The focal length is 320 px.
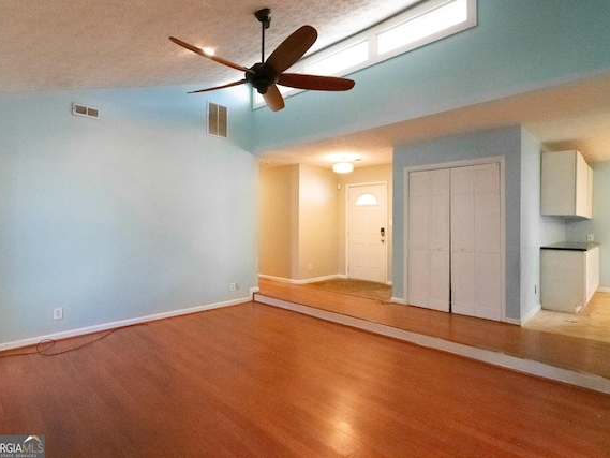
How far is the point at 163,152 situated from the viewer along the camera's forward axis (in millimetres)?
4723

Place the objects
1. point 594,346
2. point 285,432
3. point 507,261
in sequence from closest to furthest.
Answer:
1. point 285,432
2. point 594,346
3. point 507,261

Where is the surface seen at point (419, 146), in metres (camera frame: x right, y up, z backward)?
(1.72, 1.23, -4.67)

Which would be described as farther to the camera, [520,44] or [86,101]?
[86,101]

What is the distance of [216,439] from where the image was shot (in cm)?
206

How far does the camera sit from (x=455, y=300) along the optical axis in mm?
4351

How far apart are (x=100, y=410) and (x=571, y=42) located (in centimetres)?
477

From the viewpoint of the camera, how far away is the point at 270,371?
9.82 feet

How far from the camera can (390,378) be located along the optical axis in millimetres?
2814

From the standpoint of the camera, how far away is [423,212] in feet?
15.3

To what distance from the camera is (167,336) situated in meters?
4.03

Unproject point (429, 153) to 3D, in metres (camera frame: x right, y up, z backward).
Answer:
(1.82, 1.09, -4.57)

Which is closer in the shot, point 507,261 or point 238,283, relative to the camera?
point 507,261

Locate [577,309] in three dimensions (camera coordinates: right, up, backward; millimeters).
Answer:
(3778, -1115, -4241)

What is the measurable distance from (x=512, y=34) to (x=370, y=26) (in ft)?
5.84

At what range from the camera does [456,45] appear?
3.26m

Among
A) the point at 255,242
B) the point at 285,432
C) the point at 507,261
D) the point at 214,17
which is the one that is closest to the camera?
the point at 285,432

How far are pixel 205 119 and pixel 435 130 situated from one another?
3.49m

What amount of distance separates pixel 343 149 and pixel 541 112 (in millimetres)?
2729

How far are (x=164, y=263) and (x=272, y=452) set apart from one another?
11.5 ft

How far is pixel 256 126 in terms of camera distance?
5.69 m

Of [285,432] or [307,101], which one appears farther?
[307,101]

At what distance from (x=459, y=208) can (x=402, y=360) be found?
7.52 feet
